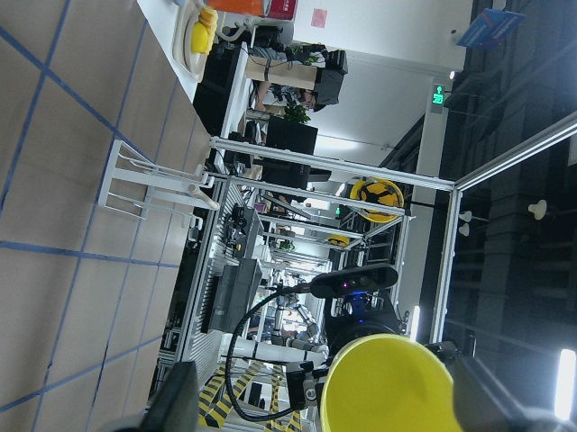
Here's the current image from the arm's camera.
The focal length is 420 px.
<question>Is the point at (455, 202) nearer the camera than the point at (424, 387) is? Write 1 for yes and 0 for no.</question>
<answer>0</answer>
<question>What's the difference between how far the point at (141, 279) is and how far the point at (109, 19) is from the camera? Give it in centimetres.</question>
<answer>approximately 41.7 cm</answer>
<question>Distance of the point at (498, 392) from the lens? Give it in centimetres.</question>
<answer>approximately 11.8 cm</answer>
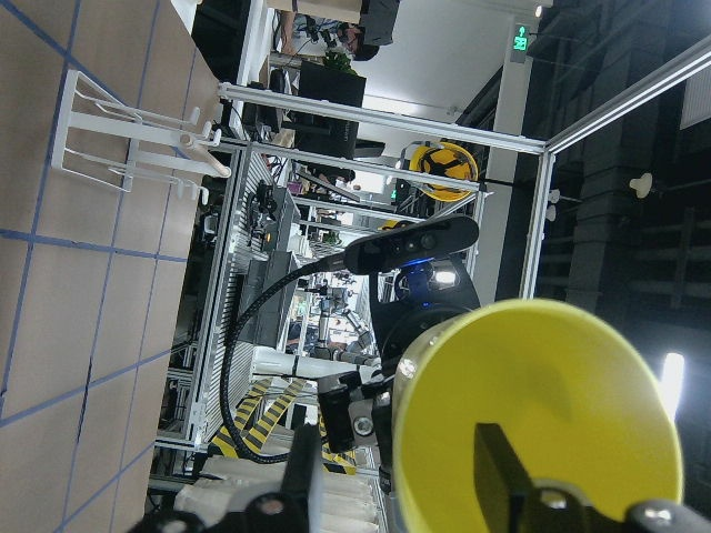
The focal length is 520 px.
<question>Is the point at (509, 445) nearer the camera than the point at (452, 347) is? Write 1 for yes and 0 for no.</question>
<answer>1</answer>
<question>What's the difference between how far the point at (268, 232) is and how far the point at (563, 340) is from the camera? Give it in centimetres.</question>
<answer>approximately 212.3 cm</answer>
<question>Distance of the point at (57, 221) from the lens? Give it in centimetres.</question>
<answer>approximately 70.7 cm</answer>
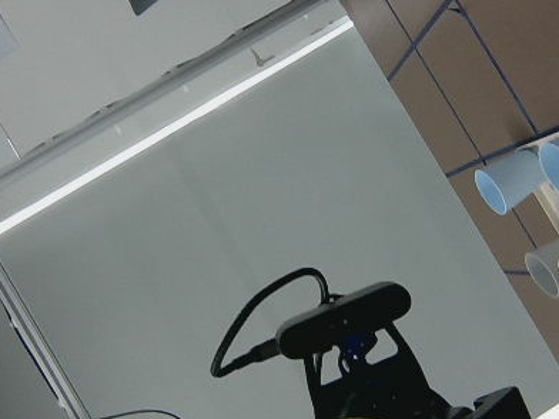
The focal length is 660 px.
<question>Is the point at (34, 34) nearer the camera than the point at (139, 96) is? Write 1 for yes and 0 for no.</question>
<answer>0</answer>
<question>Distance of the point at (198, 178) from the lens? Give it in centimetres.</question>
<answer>approximately 245.2 cm</answer>
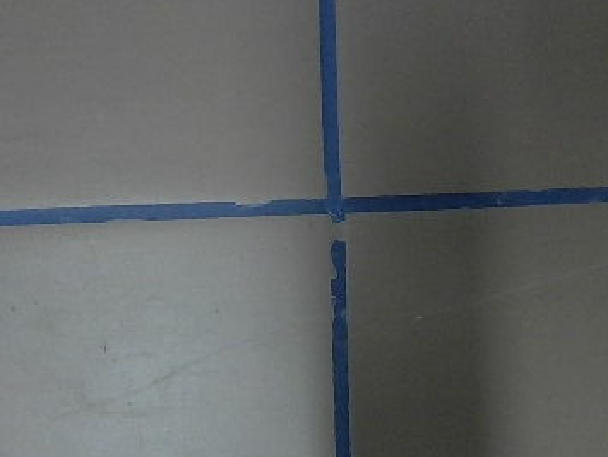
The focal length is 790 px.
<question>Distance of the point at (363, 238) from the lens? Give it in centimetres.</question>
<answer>approximately 50.7 cm</answer>
